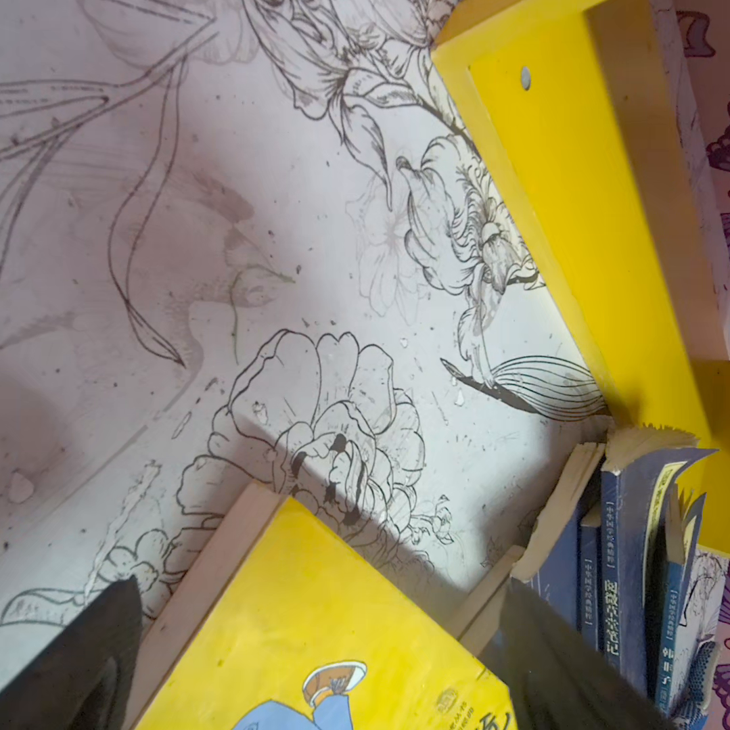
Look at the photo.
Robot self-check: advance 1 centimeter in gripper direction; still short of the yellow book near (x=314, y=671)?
yes
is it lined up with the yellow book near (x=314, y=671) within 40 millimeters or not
no
